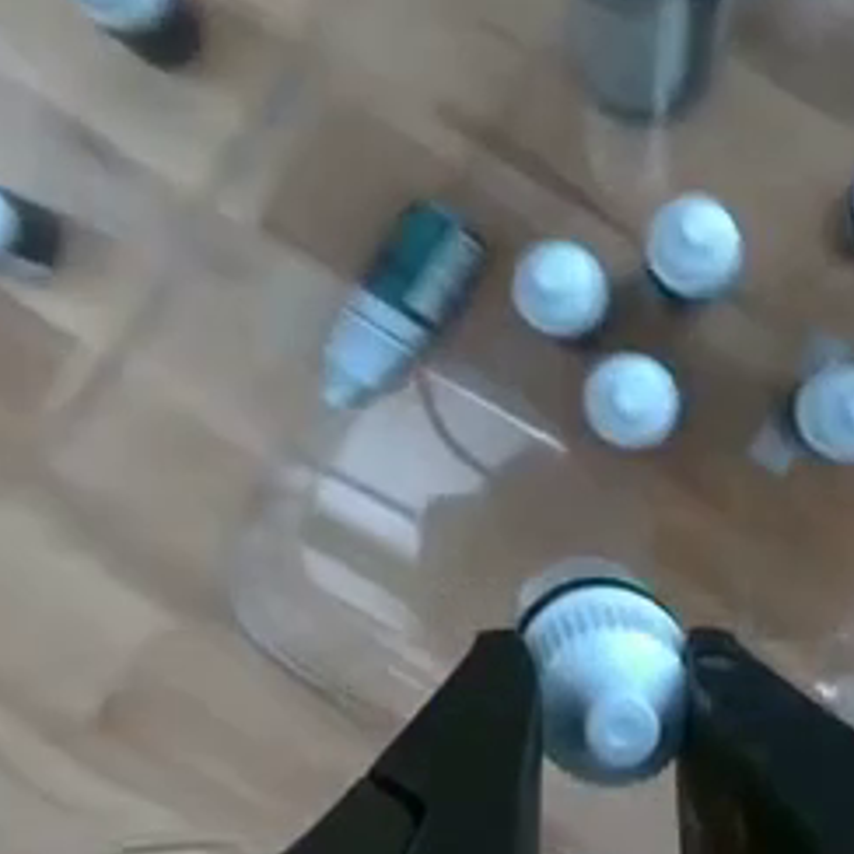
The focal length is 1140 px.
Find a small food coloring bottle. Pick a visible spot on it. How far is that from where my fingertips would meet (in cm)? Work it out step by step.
Where the fingertips would meet: pixel (612, 677), depth ~ 10.9 cm
Small food coloring bottle: pixel (596, 691), depth ~ 9.9 cm
Ahead = object depth - fingertip depth = 9.9 - 10.9 = -1.0 cm
Right of the fingertips ~ -0.2 cm
Down from the fingertips ~ 0.0 cm
Straight-line distance = sqrt(ahead**2 + right**2 + down**2) = sqrt((-1.0)**2 + (-0.2)**2 + 0.0**2) = 1.0 cm
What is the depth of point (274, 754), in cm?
26.9
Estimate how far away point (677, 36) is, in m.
0.207
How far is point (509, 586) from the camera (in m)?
0.263
